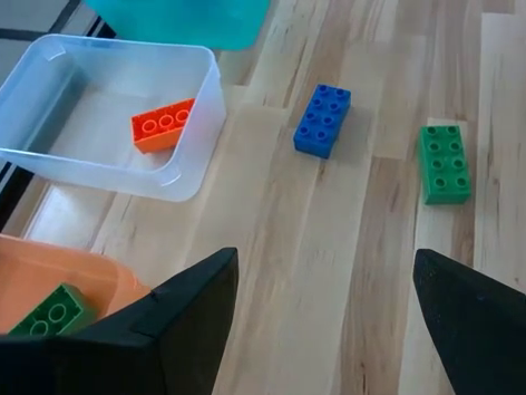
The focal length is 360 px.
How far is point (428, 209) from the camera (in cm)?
28.8
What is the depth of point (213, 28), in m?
0.363
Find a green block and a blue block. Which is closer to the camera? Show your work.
Green block: pixel (445, 166), depth ≈ 28.1 cm
Blue block: pixel (328, 106), depth ≈ 31.7 cm
Depths: 28.1 < 31.7
Closer: green block
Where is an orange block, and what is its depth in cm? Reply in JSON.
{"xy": [157, 124], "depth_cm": 32.9}
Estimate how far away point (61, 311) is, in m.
0.265
